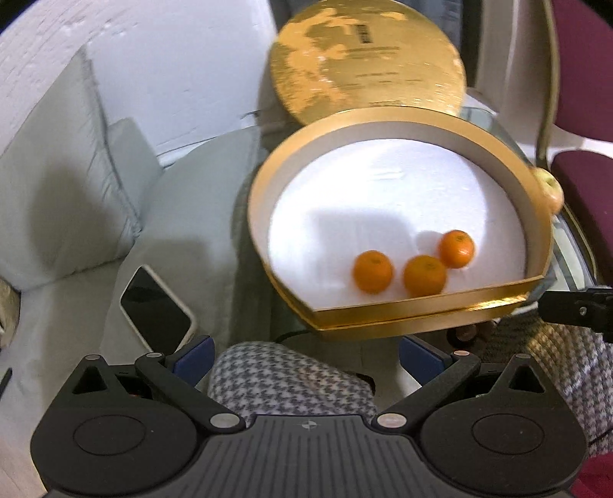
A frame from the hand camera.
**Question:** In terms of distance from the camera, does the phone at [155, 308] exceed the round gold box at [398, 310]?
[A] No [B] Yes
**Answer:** B

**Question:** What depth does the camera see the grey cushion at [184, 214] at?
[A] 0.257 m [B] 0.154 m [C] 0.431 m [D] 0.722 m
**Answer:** C

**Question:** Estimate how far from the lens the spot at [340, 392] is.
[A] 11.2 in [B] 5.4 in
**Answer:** A

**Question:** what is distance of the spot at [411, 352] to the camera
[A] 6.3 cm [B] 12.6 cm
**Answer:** B

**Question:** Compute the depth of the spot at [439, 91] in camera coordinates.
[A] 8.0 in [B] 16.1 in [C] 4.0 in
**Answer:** B

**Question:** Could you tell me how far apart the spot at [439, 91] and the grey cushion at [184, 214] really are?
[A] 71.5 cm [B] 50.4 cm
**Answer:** B

